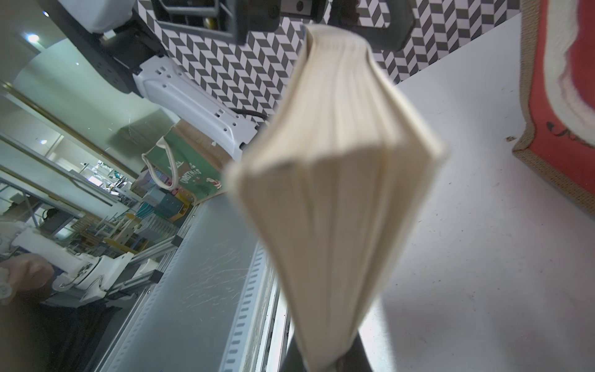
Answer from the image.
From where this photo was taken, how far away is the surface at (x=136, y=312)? 52.2cm.
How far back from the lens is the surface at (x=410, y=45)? 49.3cm.
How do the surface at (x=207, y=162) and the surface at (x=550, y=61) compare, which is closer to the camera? The surface at (x=550, y=61).
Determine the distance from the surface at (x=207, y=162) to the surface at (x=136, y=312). 40.2cm.
